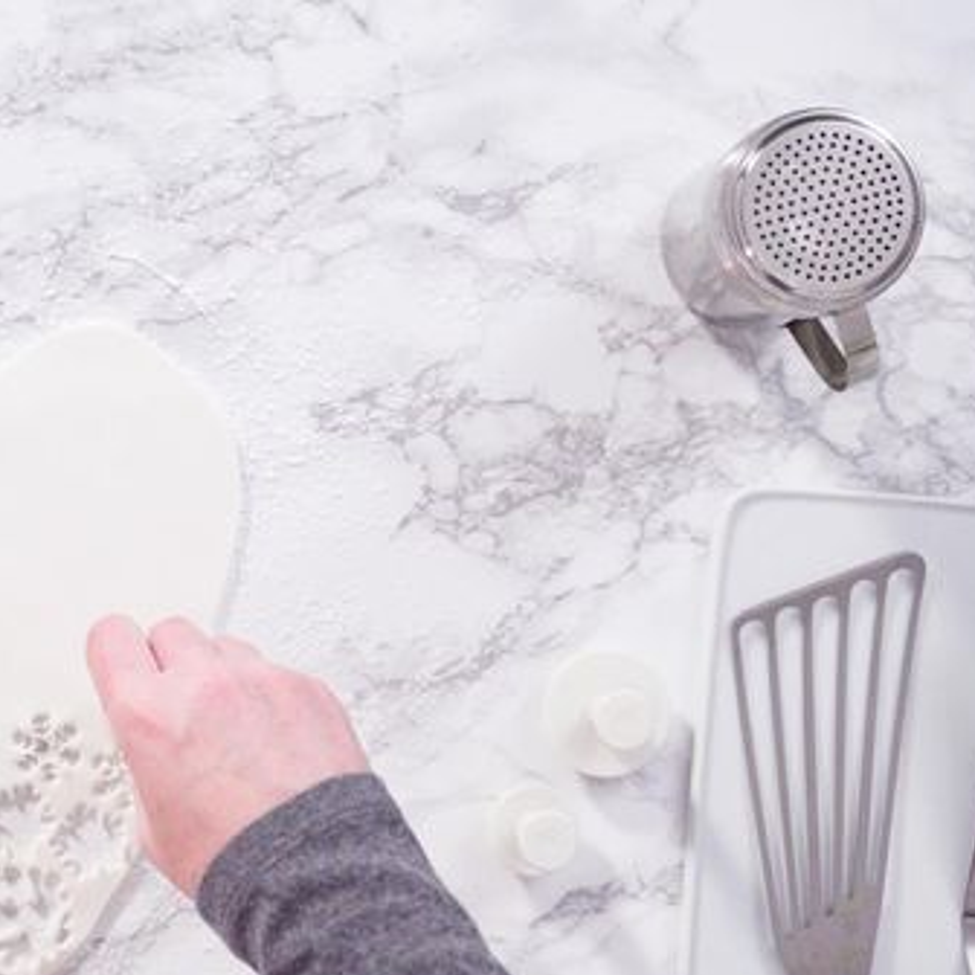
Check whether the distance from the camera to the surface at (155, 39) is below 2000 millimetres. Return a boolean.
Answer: true
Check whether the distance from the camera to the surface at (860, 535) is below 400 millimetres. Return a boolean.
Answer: false
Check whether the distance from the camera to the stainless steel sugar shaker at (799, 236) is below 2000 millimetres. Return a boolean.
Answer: true
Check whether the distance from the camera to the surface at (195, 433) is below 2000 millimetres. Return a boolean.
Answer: true
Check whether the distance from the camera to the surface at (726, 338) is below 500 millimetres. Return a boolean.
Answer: false
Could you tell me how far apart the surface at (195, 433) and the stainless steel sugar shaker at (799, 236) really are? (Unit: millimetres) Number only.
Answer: 235
